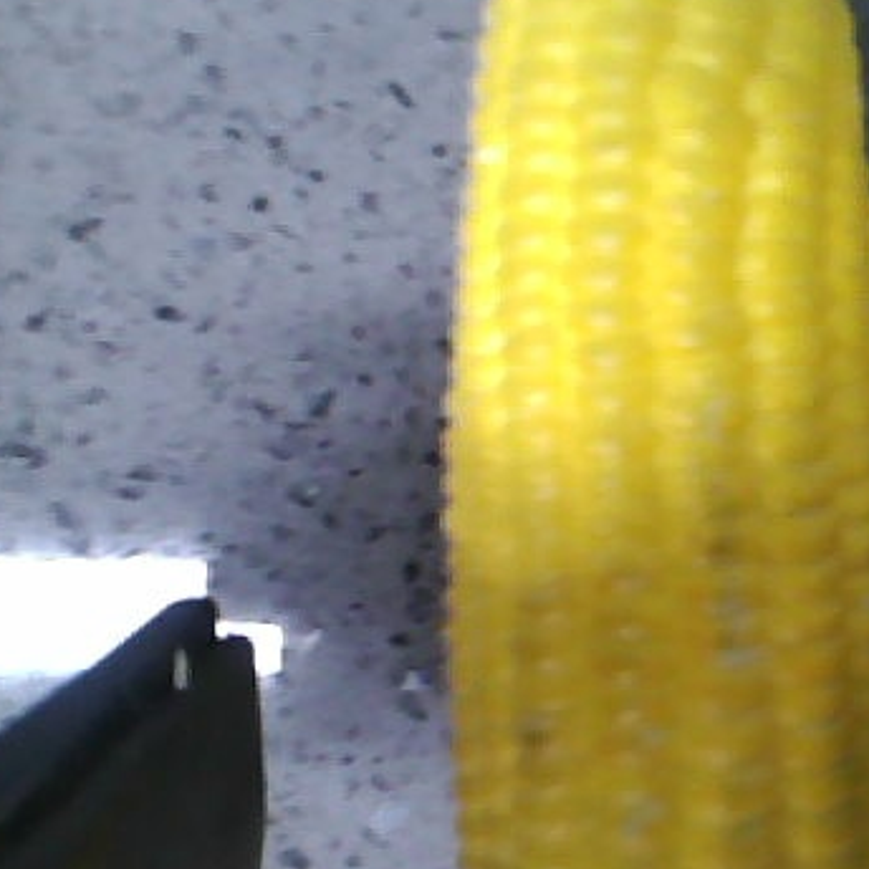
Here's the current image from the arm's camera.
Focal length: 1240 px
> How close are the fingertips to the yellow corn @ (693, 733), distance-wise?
0.010 m
